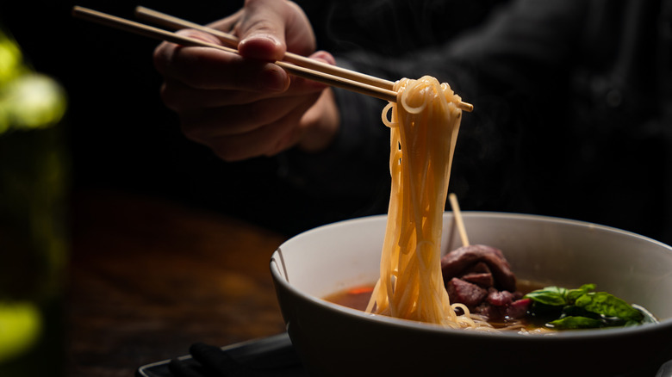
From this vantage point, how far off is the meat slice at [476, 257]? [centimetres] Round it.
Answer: 46 centimetres
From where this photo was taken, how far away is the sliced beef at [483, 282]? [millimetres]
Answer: 460 millimetres
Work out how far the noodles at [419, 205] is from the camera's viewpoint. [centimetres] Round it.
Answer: 43 centimetres
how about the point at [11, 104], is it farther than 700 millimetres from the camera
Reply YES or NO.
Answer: NO
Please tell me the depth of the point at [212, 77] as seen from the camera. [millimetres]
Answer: 454 millimetres
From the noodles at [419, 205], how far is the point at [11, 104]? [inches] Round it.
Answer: 8 inches
